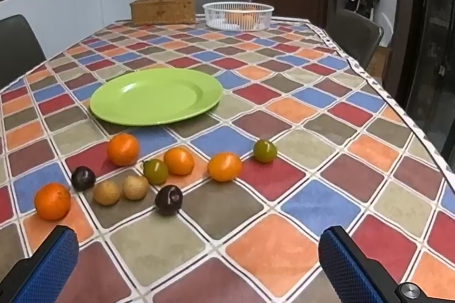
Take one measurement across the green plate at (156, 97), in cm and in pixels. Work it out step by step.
Real size ≈ 21.8 cm
Opposite edges: (90, 102), (222, 90)
Size in pixels = √((222 - 90)² + (102 - 90)²) = 133 px
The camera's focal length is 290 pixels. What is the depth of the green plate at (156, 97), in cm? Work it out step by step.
Depth = focal length × real size / size in pixels = 290 × 21.8 / 133 = 47.5 cm
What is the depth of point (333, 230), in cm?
9.9
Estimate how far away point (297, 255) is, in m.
0.231
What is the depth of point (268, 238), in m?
0.250
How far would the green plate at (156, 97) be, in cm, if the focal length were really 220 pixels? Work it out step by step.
Depth = focal length × real size / size in pixels = 220 × 21.8 / 133 = 36.1 cm
